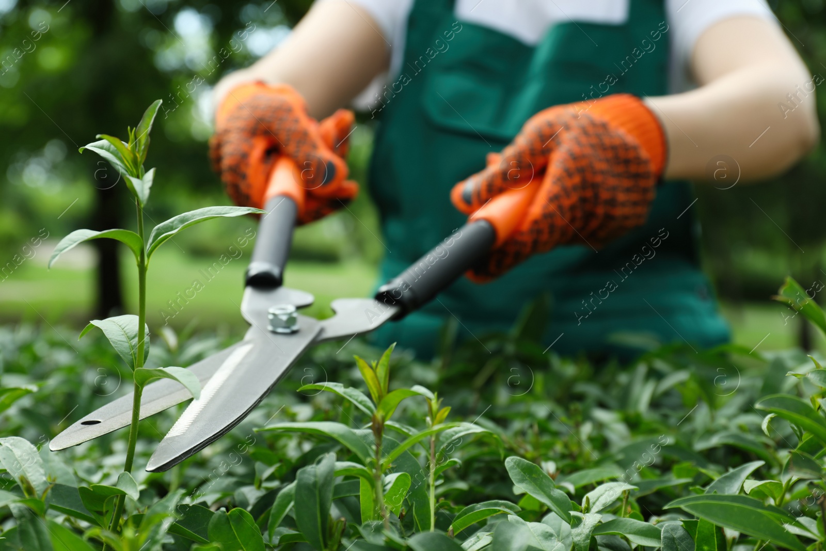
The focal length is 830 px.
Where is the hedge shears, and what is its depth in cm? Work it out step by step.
Pixel: (287, 326)
Edge pixels: (52, 447), (535, 187)
Size in the image = sqrt((535 - 52)^2 + (447 - 187)^2) = 549 px
Real size ≈ 43.4 cm
Distance from the camera = focal length * real size / size in the image = 830 * 43.4 / 549 = 65.6 cm
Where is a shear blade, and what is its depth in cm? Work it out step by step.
Pixel: (170, 388)
Edge pixels: (51, 450), (304, 292)
Size in the image = sqrt((304 - 51)^2 + (450 - 292)^2) = 298 px
Real size ≈ 19.1 cm
Distance from the camera = focal length * real size / size in the image = 830 * 19.1 / 298 = 53.2 cm
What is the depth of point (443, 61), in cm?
101.9
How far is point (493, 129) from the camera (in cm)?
98.0
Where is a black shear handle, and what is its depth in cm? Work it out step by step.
Pixel: (456, 253)
Edge pixels: (388, 304), (537, 187)
Size in the image = sqrt((537 - 388)^2 + (304 - 187)^2) = 189 px
Real size ≈ 16.5 cm
Distance from the camera = focal length * real size / size in the image = 830 * 16.5 / 189 = 72.5 cm
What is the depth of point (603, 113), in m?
0.827
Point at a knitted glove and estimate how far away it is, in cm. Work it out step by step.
Pixel: (572, 177)
Edge pixels: (469, 272), (659, 124)
Size in the image = sqrt((659 - 469)^2 + (272 - 124)^2) = 241 px
Real size ≈ 23.8 cm
Distance from the camera = focal length * real size / size in the image = 830 * 23.8 / 241 = 82.0 cm
